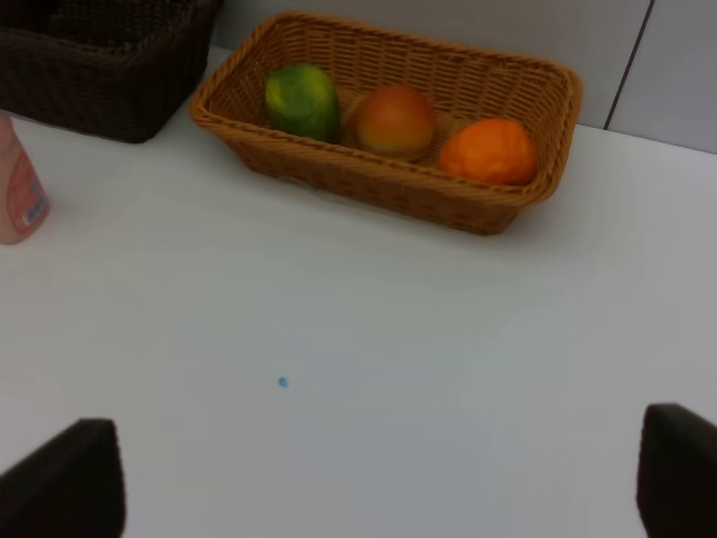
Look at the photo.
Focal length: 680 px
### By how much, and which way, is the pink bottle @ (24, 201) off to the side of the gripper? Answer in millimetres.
231 mm left, roughly.

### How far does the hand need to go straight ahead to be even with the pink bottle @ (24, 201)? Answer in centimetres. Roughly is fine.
It's 38 cm.

